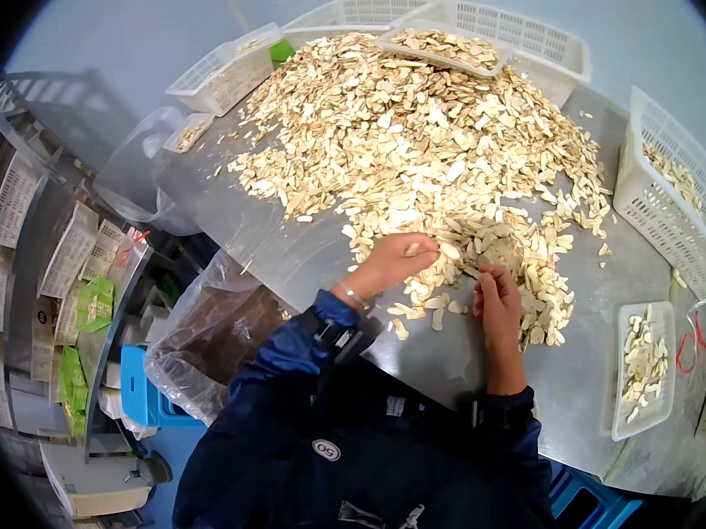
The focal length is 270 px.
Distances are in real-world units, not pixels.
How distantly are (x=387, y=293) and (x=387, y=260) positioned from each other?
0.393 feet

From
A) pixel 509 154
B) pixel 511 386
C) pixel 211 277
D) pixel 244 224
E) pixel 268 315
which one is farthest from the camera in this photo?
pixel 268 315

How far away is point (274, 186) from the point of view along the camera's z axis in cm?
62.2

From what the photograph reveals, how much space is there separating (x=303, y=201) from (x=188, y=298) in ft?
1.425

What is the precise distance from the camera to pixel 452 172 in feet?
1.527

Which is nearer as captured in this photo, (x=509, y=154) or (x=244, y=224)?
(x=509, y=154)

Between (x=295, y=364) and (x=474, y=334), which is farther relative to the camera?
(x=474, y=334)

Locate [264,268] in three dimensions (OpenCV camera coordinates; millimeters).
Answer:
(-186, 9, 549)

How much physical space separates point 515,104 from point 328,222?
1.556 feet

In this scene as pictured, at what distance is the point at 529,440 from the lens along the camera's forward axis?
26.6 centimetres

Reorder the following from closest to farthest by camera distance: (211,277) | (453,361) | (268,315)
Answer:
(453,361) → (211,277) → (268,315)

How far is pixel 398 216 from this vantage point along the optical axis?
47.6 centimetres

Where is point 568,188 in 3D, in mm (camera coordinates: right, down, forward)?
(478, -170, 444)

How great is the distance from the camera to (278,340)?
37.2 centimetres

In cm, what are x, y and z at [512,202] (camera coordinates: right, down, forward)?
(32.4, -12.6, 47.2)

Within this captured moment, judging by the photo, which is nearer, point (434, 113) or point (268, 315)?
point (434, 113)

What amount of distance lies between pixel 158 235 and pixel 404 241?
86.22 inches

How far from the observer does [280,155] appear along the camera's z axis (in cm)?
64.3

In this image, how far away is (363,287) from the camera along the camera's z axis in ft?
1.187

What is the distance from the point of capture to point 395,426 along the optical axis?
1.108ft

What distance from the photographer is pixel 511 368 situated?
0.310m

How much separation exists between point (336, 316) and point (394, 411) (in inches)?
8.16

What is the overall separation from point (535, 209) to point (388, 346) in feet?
1.317
